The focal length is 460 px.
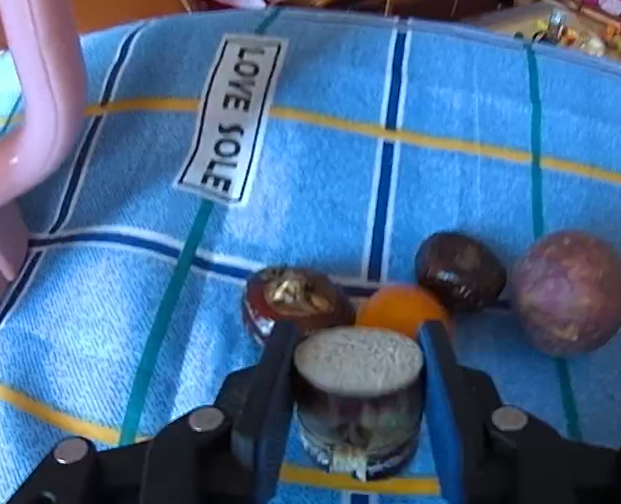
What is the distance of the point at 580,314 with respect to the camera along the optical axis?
0.450 feet

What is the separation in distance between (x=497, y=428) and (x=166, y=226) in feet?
0.51

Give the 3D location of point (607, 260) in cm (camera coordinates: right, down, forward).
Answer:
(10.7, 0.5, 14.1)

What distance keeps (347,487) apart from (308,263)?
0.10 meters

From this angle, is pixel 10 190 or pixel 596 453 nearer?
pixel 596 453

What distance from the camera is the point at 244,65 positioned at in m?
0.22

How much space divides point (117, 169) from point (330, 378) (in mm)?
164

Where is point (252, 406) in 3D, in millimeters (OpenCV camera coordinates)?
(-12, 30, 85)

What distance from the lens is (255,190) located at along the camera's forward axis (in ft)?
0.67

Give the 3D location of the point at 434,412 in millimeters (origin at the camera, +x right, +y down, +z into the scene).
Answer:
(26, 35, 93)

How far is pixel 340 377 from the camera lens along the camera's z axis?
0.331 feet

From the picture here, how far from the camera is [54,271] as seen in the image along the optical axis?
17.9 cm

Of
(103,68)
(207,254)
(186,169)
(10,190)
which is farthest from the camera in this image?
(103,68)

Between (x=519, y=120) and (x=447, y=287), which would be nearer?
(x=447, y=287)

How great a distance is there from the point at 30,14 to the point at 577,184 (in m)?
0.25

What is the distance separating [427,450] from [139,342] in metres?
0.11

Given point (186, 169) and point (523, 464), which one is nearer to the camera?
point (523, 464)

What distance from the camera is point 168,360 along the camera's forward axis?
15.3cm

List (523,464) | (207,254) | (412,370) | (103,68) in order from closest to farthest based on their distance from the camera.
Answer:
(523,464) → (412,370) → (207,254) → (103,68)

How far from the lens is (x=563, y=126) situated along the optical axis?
21.6cm

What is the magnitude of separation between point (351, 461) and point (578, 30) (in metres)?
2.00

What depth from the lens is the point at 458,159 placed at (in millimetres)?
211

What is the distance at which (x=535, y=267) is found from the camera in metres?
0.15
